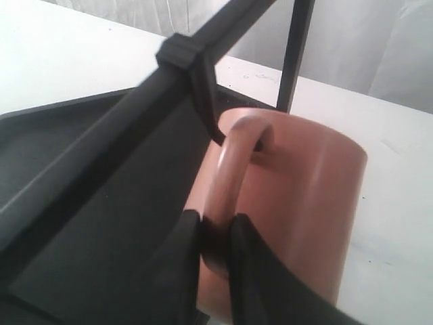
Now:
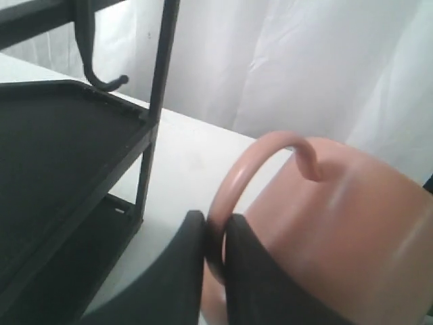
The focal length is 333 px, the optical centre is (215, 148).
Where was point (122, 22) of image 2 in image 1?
out of view
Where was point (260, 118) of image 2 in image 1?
[409, 77]
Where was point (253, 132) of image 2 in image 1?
[396, 93]
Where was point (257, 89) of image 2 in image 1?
[407, 40]
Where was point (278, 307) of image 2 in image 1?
on the gripper
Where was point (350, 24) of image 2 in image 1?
out of view
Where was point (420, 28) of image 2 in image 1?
out of view
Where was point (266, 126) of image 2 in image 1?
[415, 86]
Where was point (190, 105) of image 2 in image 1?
[316, 63]
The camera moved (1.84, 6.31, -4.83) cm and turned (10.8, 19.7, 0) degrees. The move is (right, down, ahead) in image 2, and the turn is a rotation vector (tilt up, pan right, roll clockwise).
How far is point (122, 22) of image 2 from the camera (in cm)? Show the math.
Match in image 1: out of view, so can't triangulate
Depth ≈ 66.9 cm
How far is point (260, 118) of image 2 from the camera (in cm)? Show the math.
Match in image 1: (409, 77)
Lens distortion: small
Corrected for the turn = (409, 77) rotated by (-10.8, -19.7, 0) degrees = (274, 146)
Disparity in y = 146 − 118 = 28 px
Pixels from centre = 146 − 148 = -2 px
Depth = (focal length × move down − pixels from centre × move ahead) ÷ disparity = (333 × 6.31 − (-2) × (-4.83)) ÷ 28 = (2101.23 − 9.66) ÷ 28 = 2091.57 ÷ 28 = 74.7 cm
